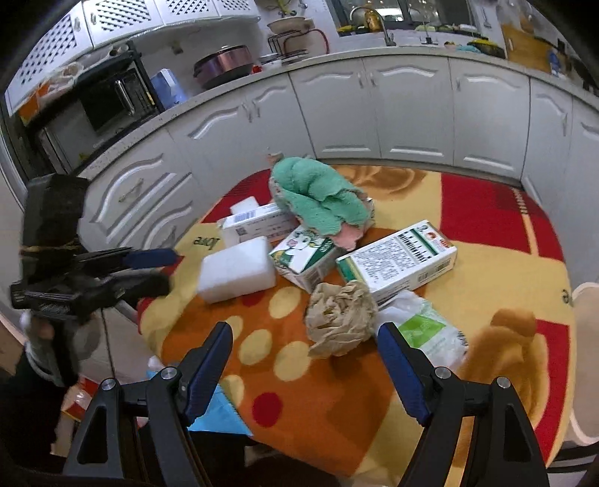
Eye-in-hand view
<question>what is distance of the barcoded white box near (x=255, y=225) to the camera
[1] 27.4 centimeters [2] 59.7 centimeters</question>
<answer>1</answer>
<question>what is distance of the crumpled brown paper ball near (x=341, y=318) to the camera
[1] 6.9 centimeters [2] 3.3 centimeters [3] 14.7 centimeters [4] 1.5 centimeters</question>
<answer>3</answer>
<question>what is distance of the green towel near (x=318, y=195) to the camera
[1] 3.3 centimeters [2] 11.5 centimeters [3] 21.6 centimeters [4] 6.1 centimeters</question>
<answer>3</answer>
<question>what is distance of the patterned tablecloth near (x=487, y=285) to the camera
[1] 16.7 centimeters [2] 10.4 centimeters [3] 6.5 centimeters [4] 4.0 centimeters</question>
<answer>1</answer>
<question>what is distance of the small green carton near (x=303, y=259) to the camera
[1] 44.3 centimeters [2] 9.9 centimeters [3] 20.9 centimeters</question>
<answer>3</answer>
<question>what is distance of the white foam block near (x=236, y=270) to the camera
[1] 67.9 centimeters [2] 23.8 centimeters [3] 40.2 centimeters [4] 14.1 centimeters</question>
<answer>2</answer>
